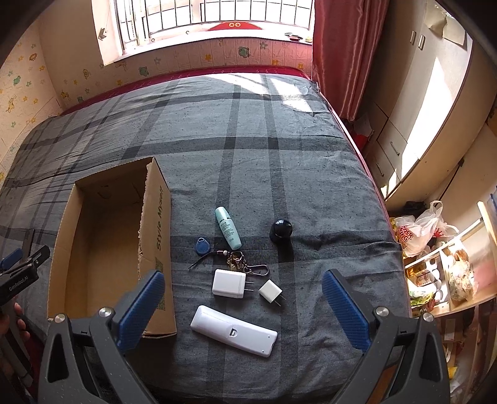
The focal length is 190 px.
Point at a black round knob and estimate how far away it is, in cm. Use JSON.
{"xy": [280, 231], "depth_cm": 32.2}
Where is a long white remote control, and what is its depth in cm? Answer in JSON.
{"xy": [234, 330], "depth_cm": 25.3}
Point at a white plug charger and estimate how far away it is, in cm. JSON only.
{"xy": [229, 283], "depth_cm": 28.8}
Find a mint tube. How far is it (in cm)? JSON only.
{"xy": [228, 227], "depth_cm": 33.7}
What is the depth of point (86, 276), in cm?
28.8
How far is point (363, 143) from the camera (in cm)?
107.9
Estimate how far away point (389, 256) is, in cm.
29.8
